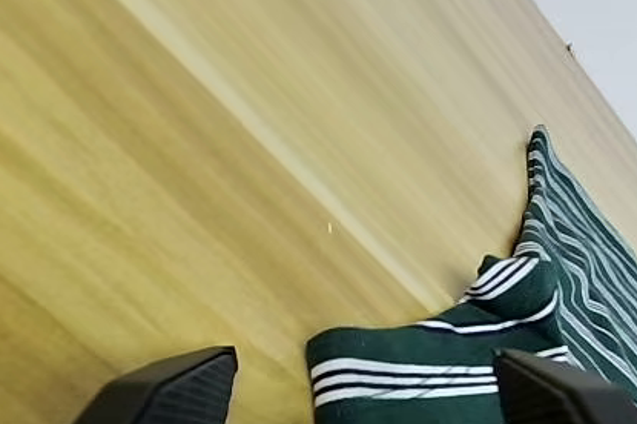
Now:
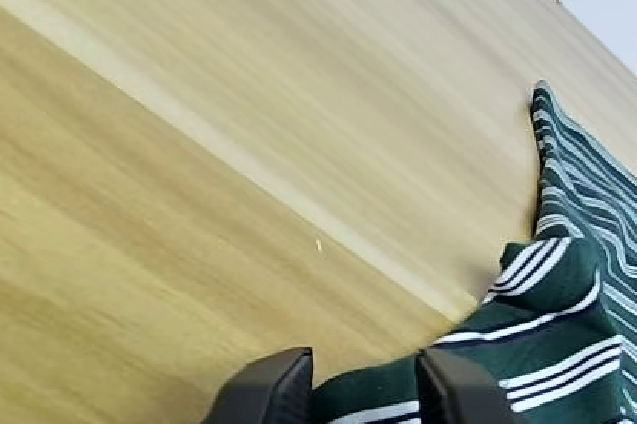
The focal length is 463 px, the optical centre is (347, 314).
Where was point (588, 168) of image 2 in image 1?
[570, 210]
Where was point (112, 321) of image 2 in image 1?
[164, 253]
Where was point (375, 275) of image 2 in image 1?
[372, 262]
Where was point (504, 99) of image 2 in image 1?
[506, 135]
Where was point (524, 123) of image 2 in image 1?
[519, 160]
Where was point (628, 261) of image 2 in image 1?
[590, 296]
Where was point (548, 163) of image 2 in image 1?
[535, 198]
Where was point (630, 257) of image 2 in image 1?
[592, 292]
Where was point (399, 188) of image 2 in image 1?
[403, 194]
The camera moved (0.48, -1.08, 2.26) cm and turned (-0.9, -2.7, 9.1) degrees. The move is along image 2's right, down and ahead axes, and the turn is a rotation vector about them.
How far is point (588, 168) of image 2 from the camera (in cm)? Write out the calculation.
In image 1: (570, 210)
Lens distortion: small
With the camera's turn undone = (570, 210) rotated by (0.9, 2.7, -9.1) degrees = (578, 163)
Parallax in x = 578 - 588 = -10 px
Pixels from centre = 578 - 347 = 231 px
Depth = (focal length * move right - pixels from centre * move ahead) / parallax = (463 * 0.48 - 231 * 2.26) / (-10) = (222.24 - 522.06) / (-10) = -299.82 / (-10) = 30.0 cm
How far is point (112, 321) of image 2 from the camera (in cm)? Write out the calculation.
In image 1: (164, 253)
Lens distortion: small
With the camera's turn undone = (164, 253) rotated by (0.9, 2.7, -9.1) degrees = (181, 274)
Parallax in x = 181 - 112 = 69 px
Pixels from centre = 181 - 347 = -166 px
Depth = (focal length * move right - pixels from centre * move ahead) / parallax = (463 * 0.48 - (-166) * 2.26) / 69 = (222.24 - (-375.16)) / 69 = 597.4 / 69 = 8.7 cm
